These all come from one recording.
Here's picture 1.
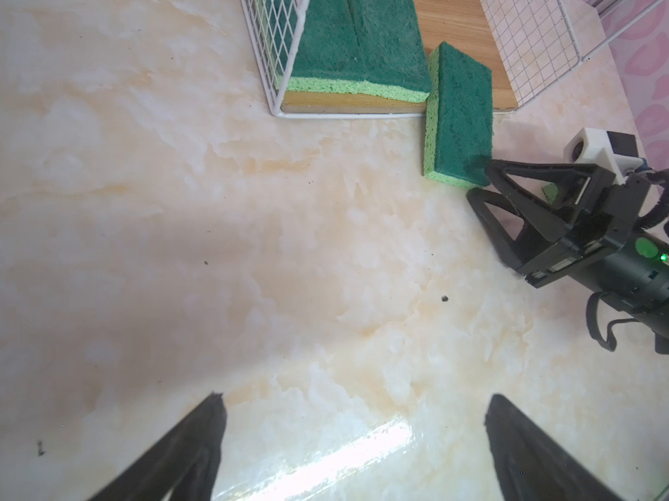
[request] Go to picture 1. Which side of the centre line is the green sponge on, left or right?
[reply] Right.
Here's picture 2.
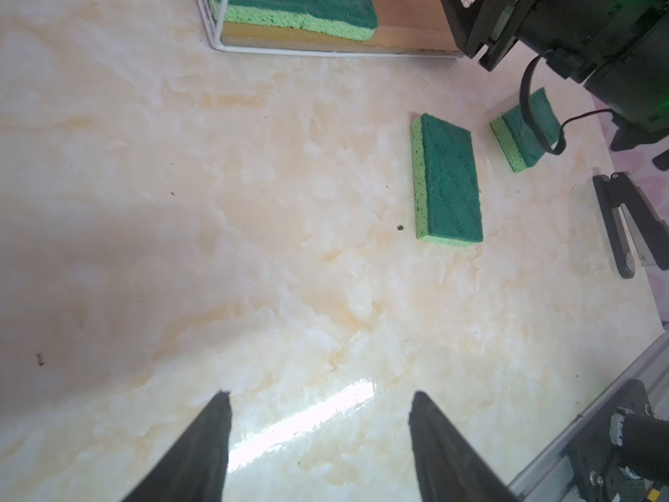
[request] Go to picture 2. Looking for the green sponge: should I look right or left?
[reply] Right.
